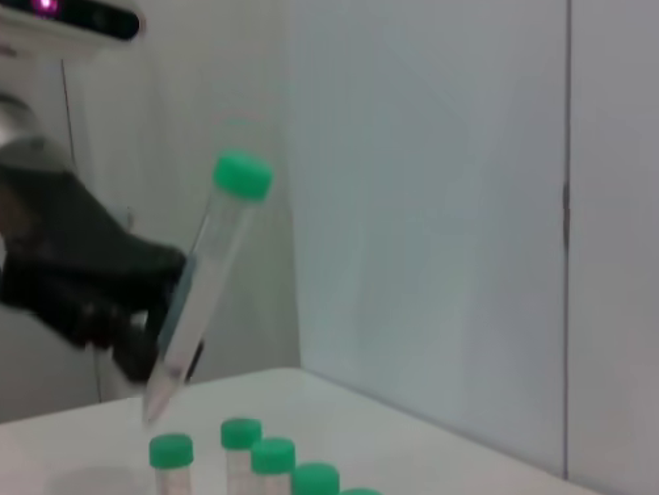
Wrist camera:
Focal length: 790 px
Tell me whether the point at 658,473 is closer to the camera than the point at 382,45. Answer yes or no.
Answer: Yes.
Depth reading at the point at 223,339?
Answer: Its depth is about 59.0in.
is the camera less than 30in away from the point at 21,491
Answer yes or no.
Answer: Yes.
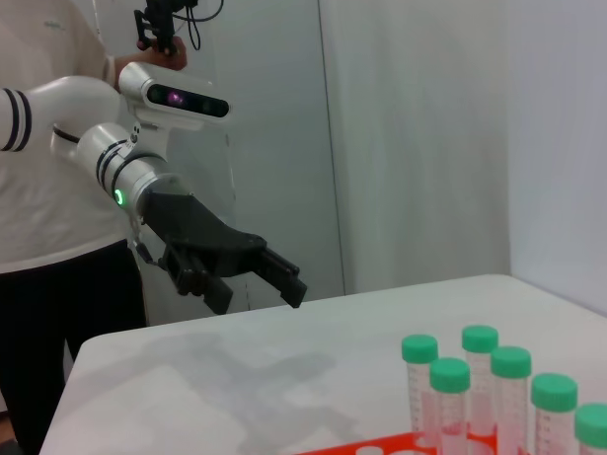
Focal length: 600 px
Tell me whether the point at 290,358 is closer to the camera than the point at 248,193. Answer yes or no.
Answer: Yes.
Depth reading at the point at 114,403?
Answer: Its depth is about 20.9in.
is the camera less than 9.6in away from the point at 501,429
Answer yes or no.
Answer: No.
